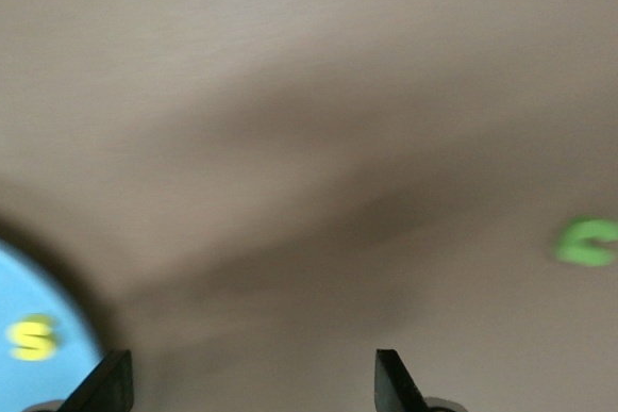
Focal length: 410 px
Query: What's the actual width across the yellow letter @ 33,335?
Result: 0.8in
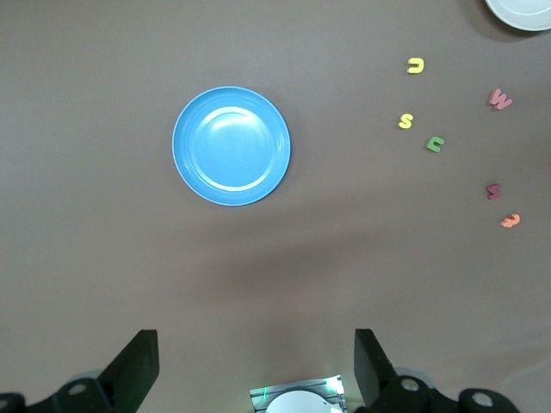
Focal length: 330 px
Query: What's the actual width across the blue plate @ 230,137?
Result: 7.7in
